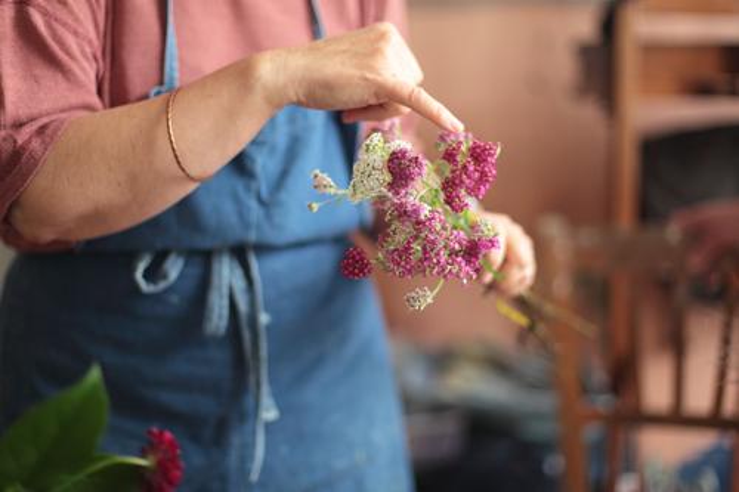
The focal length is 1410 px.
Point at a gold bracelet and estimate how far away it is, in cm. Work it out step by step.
Pixel: (175, 145)
Edges: (170, 92), (192, 180)
Apparent span = sqrt((192 - 170)**2 + (180 - 92)**2) = 91 px
Real span ~ 7.2 cm
Depth = focal length * real span / apparent span = 1410 * 7.2 / 91 = 111.6 cm
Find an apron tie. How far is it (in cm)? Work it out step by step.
Pixel: (216, 324)
Edges: (181, 253), (257, 477)
Apparent span = sqrt((257 - 181)**2 + (477 - 253)**2) = 237 px
Real span ~ 23.5 cm
Depth = focal length * real span / apparent span = 1410 * 23.5 / 237 = 139.8 cm
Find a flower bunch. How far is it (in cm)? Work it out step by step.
Pixel: (421, 209)
Edges: (371, 133), (469, 281)
Apparent span = sqrt((469 - 371)**2 + (281 - 133)**2) = 178 px
Real span ~ 12.3 cm
Depth = focal length * real span / apparent span = 1410 * 12.3 / 178 = 97.4 cm
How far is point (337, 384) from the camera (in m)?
1.52
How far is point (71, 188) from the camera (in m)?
1.12
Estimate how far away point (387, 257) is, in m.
0.98
